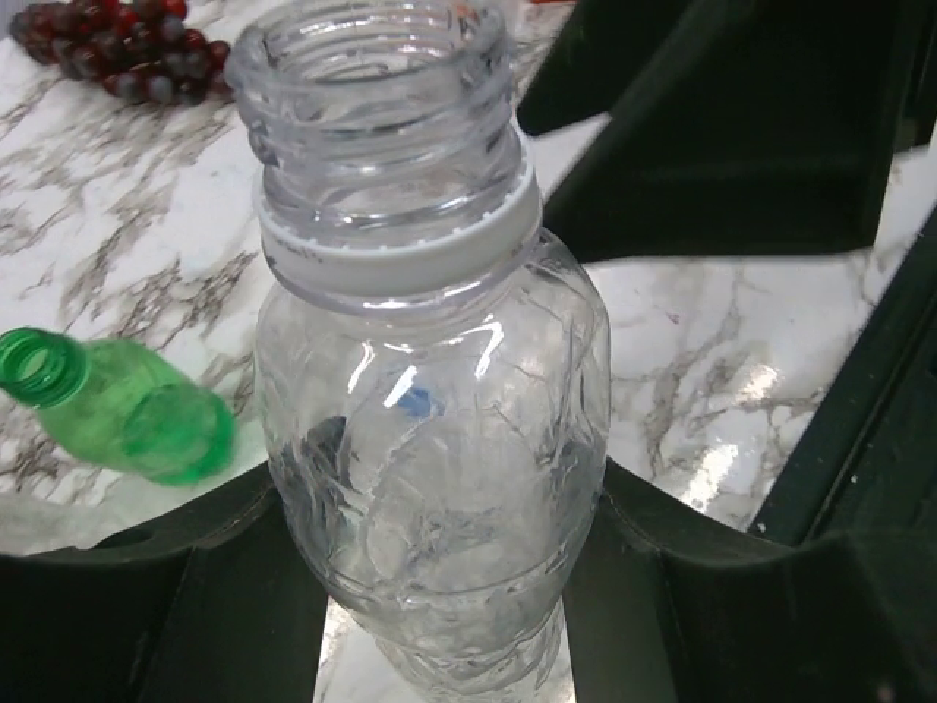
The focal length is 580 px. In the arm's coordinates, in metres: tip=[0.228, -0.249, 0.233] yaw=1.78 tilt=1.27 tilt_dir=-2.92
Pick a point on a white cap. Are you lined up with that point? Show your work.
White cap: at (420, 267)
Spot straight below the gripper: (447, 430)
Error right in the image ≈ 0.001 m
Error up in the image ≈ 0.000 m
Image right, in the arm's axes = (cos(yaw), sin(yaw)) = (cos(1.78), sin(1.78)) = (-0.208, 0.978)
Image up, in the arm's axes = (-sin(yaw), cos(yaw)) = (-0.978, -0.208)
Move = error right * image right + error up * image up = 0.001 * (-0.208, 0.978) + 0.000 * (-0.978, -0.208) = (0.000, 0.001) m
New position = tip + move = (0.228, -0.249) + (0.000, 0.001) = (0.228, -0.248) m
Length of the move = sqrt(0.000^2 + 0.001^2) = 0.001 m
Lined up (within 0.02 m)? 0.001 < 0.02, so yes
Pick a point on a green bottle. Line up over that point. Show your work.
Green bottle: at (114, 406)
Spot straight below the gripper: (447, 430)
Error right in the image ≈ -0.152 m
Error up in the image ≈ 0.036 m
Image right, in the arm's axes = (cos(yaw), sin(yaw)) = (cos(1.78), sin(1.78)) = (-0.208, 0.978)
Image up, in the arm's axes = (-sin(yaw), cos(yaw)) = (-0.978, -0.208)
Move = error right * image right + error up * image up = -0.152 * (-0.208, 0.978) + 0.036 * (-0.978, -0.208) = (-0.004, -0.156) m
New position = tip + move = (0.228, -0.249) + (-0.004, -0.156) = (0.224, -0.405) m
Length of the move = sqrt((-0.004)^2 + (-0.156)^2) = 0.156 m
Already lined up (within 0.02 m)? 0.156 >= 0.02, so no
